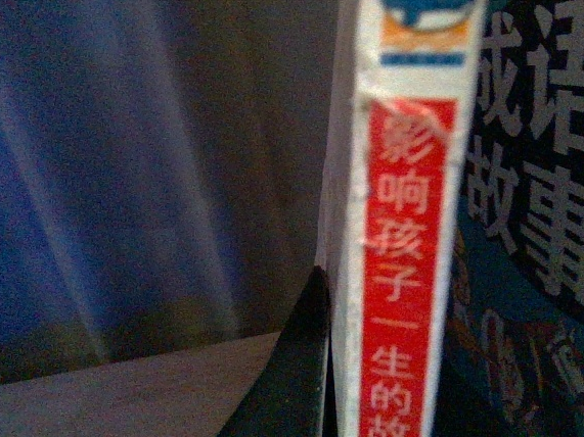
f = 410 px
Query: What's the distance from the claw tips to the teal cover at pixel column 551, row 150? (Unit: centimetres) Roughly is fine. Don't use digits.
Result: seven centimetres
